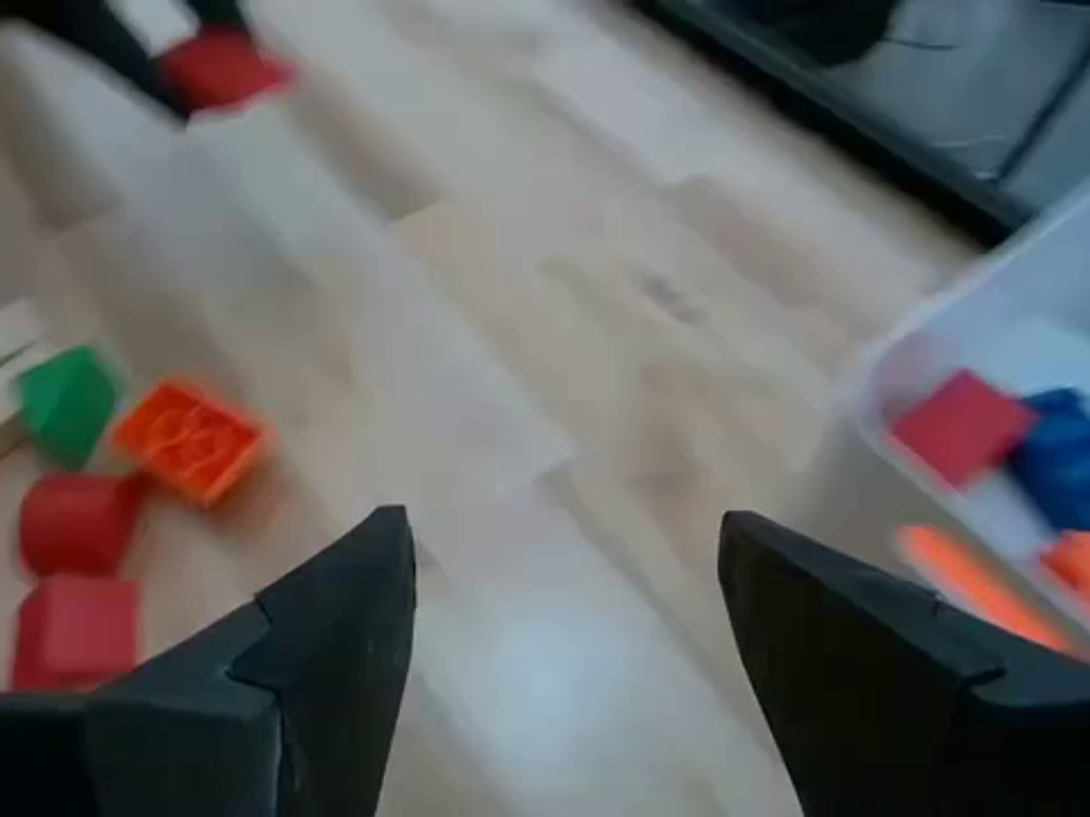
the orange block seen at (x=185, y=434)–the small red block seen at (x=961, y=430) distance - 10.7in
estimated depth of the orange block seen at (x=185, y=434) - 10.3in
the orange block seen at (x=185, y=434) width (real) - 1.3in
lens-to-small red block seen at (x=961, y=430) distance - 10.2in
